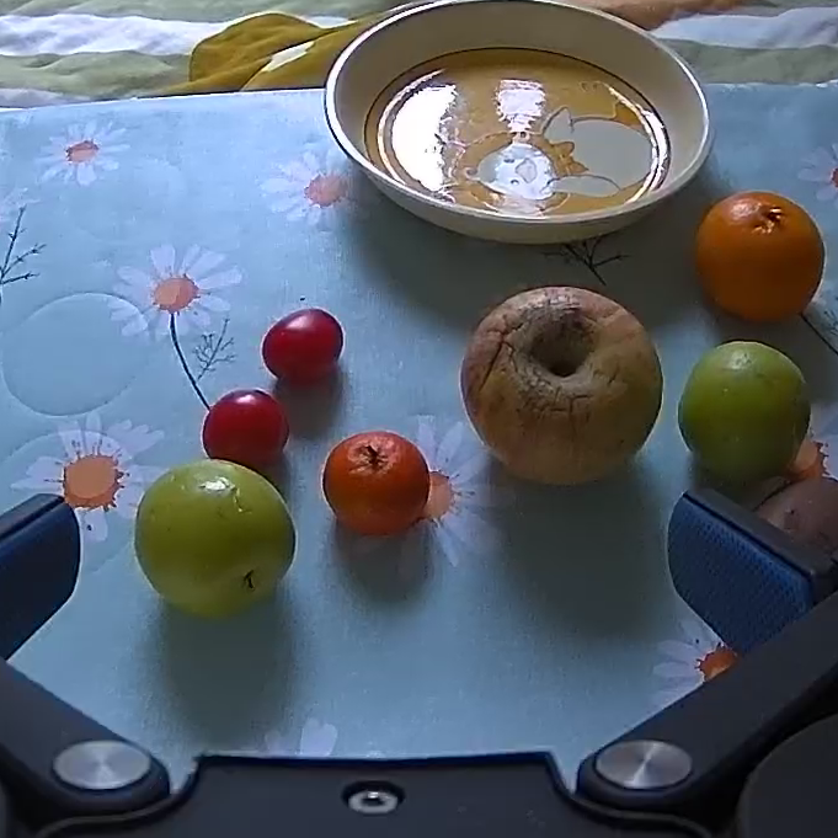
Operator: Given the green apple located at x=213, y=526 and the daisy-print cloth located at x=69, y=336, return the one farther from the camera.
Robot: daisy-print cloth
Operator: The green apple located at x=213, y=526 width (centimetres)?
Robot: 5.3
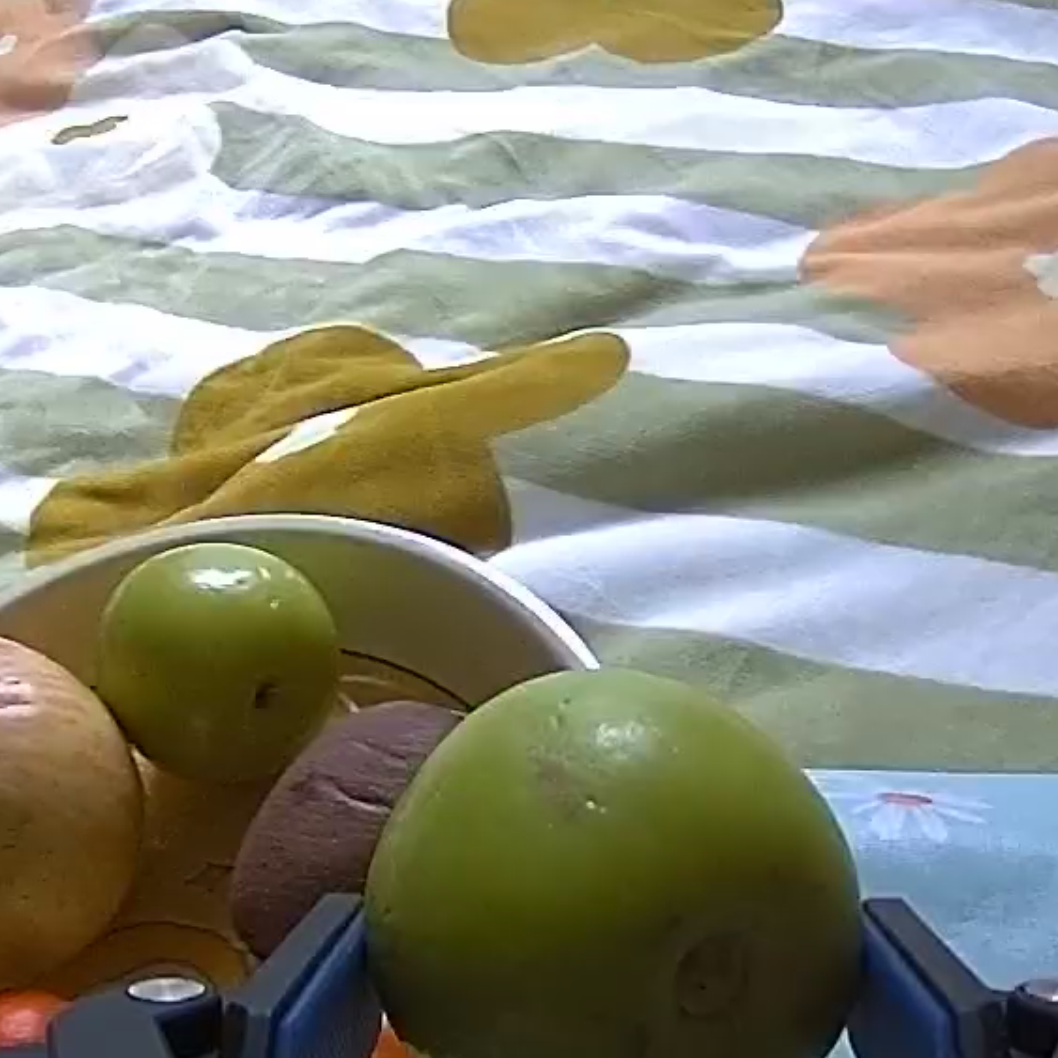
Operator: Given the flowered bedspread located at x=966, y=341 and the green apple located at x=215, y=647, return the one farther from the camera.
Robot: flowered bedspread
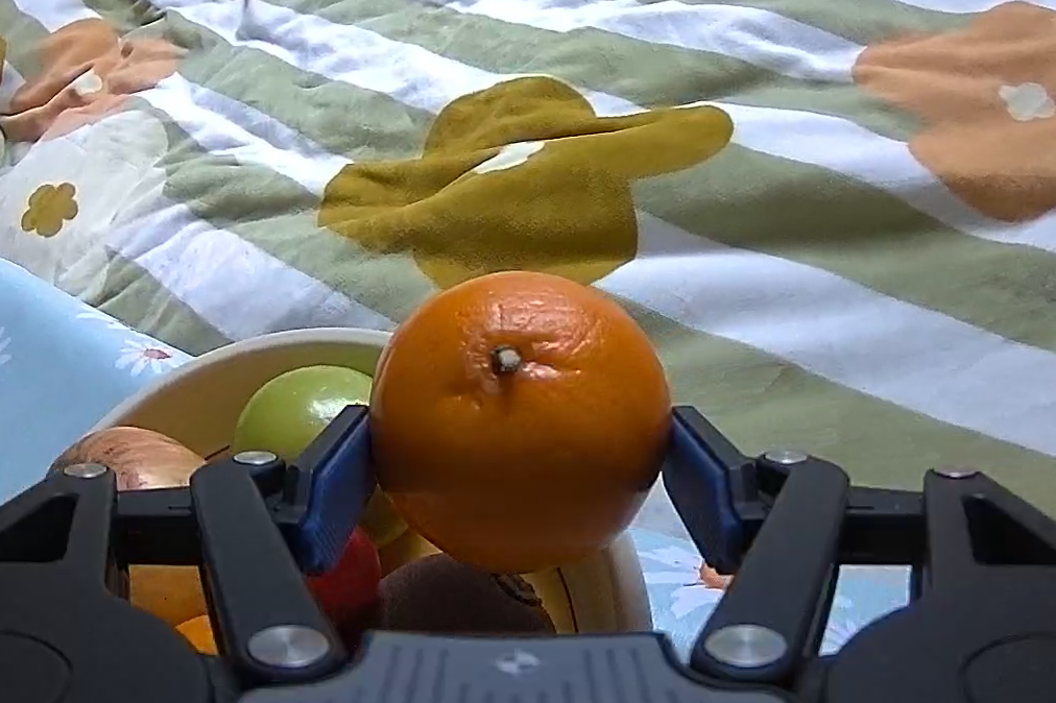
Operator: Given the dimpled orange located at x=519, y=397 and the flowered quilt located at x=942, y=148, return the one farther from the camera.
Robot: flowered quilt
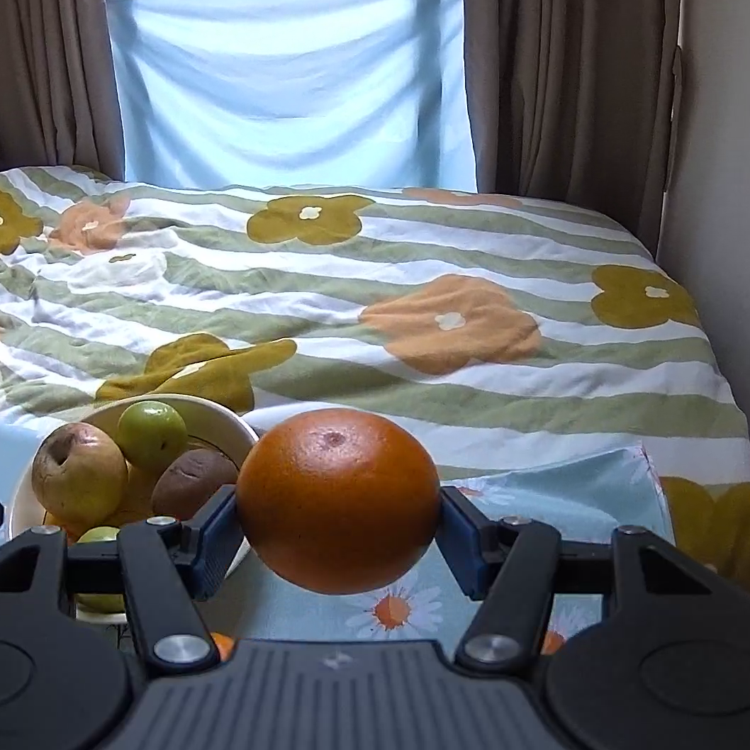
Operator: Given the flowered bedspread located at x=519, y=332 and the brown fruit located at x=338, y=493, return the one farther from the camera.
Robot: flowered bedspread
